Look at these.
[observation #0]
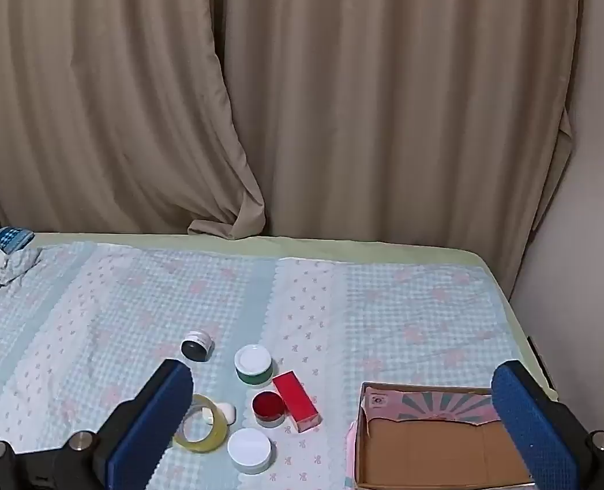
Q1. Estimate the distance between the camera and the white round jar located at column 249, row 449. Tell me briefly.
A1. 48.0 centimetres from the camera.

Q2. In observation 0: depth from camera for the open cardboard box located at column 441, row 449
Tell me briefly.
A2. 48.0 centimetres, roughly.

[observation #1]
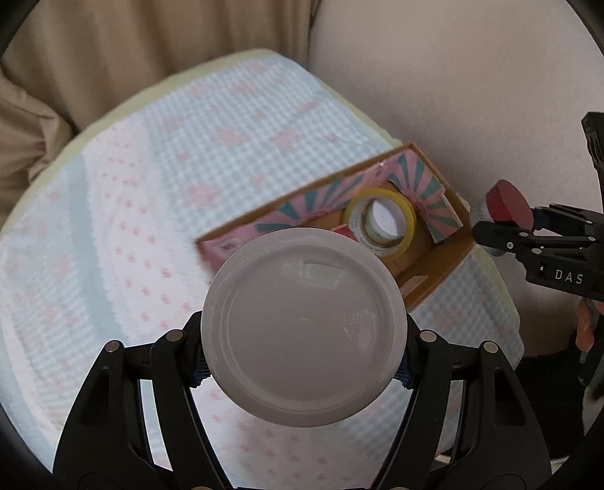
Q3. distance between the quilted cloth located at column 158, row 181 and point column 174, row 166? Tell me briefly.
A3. approx 3.8 centimetres

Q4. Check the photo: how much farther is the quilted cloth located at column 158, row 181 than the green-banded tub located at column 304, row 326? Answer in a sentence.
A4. It's 27.6 centimetres farther away.

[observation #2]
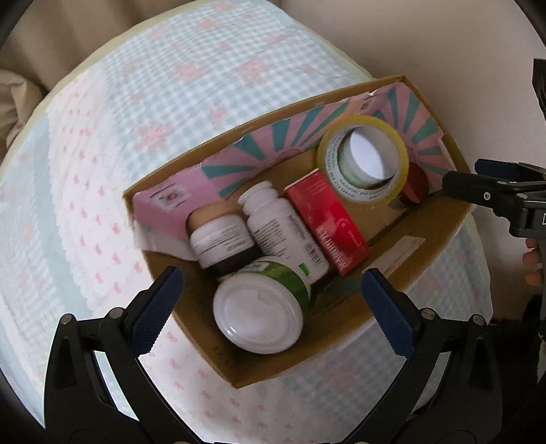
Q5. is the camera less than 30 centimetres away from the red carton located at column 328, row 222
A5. yes

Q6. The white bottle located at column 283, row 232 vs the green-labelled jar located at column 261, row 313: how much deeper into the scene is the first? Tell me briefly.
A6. Around 5.1 centimetres deeper.

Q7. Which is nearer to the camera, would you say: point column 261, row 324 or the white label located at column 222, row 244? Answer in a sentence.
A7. Point column 261, row 324 is closer.

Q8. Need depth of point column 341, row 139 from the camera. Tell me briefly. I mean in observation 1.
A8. Depth: 39.6 centimetres.

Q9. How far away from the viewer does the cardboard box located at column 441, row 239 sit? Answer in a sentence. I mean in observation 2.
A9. The camera is 13.6 centimetres from the cardboard box located at column 441, row 239.

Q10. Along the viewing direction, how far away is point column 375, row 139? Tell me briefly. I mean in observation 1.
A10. Somewhere near 39.9 centimetres.

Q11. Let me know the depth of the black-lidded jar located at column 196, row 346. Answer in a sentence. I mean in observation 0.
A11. The depth is 64.9 centimetres.

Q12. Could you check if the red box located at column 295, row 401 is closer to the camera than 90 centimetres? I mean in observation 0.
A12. yes

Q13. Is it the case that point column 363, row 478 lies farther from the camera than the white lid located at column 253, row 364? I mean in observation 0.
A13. no

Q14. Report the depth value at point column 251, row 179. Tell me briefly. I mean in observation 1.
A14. Roughly 35.4 centimetres from the viewpoint.

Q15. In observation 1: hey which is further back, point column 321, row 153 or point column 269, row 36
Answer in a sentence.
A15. Point column 269, row 36 is further away.

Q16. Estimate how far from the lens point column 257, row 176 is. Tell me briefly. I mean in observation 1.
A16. Looks like 35.7 centimetres.

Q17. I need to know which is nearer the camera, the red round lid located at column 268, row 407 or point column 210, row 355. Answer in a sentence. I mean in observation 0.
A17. That would be the red round lid located at column 268, row 407.

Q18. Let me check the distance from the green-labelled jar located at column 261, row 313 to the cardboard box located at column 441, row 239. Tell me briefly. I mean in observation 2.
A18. Straight line: 15.8 centimetres.

